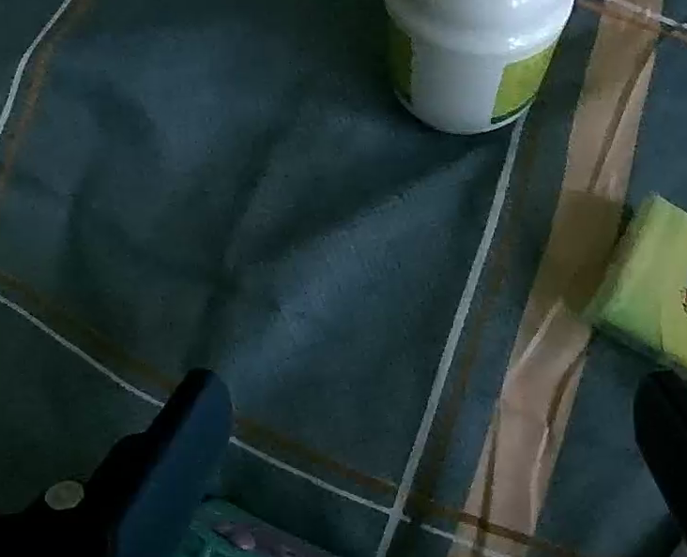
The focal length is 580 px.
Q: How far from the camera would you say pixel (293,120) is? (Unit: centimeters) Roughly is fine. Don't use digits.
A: Twenty centimetres.
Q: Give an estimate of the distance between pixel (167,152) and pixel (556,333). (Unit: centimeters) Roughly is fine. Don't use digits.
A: Fifteen centimetres.
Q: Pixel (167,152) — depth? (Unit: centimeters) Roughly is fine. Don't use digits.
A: Twenty centimetres.
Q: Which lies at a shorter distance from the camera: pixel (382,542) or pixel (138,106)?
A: Pixel (382,542).
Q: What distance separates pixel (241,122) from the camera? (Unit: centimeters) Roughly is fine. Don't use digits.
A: Twenty centimetres.
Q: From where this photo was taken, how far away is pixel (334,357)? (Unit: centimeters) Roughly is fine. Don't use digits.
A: Nineteen centimetres.
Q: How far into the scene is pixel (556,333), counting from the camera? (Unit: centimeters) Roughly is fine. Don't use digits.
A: Eighteen centimetres.
